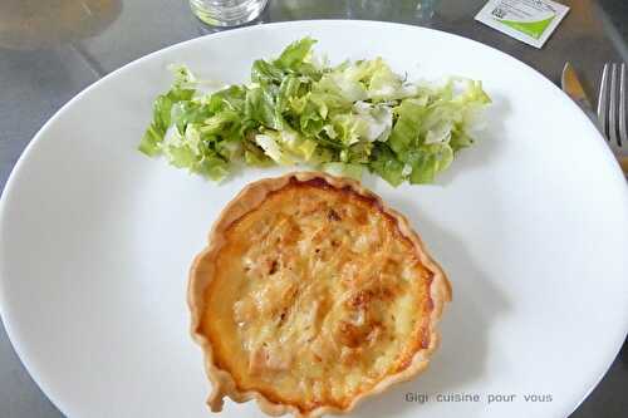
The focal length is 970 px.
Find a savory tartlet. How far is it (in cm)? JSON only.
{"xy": [312, 298], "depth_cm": 40.7}
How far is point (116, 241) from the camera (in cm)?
44.9
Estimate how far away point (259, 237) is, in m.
0.426
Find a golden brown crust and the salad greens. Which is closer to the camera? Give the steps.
Golden brown crust: pixel (206, 278), depth ≈ 41.3 cm
Salad greens: pixel (315, 118), depth ≈ 45.9 cm
Depths: 41.3 < 45.9
Closer: golden brown crust
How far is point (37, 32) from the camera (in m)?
0.585
